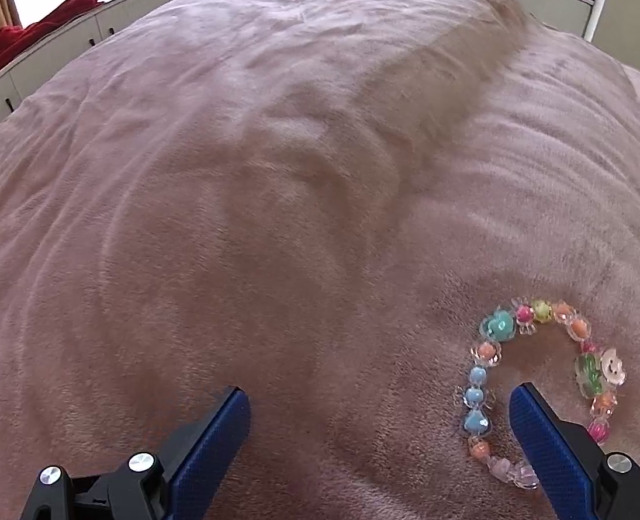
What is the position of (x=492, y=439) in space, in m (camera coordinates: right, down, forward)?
(0.060, 0.064, 0.105)

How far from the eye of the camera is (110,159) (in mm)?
242

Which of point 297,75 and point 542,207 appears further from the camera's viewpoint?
point 297,75

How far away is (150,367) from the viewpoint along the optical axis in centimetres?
11.5

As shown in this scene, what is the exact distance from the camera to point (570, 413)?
0.342 feet

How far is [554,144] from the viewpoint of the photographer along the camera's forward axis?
196mm

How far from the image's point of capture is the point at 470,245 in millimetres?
151

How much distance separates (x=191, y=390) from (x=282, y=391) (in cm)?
3.3

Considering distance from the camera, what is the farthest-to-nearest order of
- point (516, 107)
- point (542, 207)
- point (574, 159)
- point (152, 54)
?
point (152, 54) > point (516, 107) > point (574, 159) > point (542, 207)

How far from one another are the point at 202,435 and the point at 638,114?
1.645ft

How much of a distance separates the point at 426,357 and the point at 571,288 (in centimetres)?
7.8

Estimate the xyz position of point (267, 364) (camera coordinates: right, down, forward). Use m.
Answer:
(-0.020, 0.038, 0.126)

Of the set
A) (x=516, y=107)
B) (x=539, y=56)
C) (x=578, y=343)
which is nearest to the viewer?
(x=578, y=343)

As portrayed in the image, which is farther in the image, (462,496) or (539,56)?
(539,56)

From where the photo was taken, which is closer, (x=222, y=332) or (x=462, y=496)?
(x=462, y=496)

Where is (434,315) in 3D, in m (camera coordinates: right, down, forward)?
(0.045, 0.022, 0.135)

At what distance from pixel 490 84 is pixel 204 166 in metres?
0.239

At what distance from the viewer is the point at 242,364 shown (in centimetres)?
12.4

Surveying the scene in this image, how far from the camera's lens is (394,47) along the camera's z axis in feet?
0.739

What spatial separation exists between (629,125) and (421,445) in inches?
14.47

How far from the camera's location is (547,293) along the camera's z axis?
0.433 ft

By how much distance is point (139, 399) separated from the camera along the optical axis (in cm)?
10.9

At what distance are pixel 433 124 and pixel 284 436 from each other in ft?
0.620
